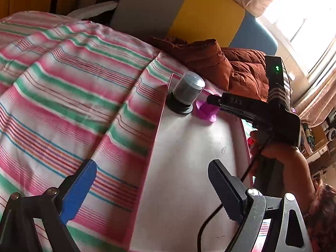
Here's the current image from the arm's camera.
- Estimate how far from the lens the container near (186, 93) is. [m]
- Its depth is about 0.244 metres.
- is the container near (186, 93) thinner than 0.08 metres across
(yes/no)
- Yes.
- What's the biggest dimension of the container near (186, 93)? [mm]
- It's 79 millimetres long.
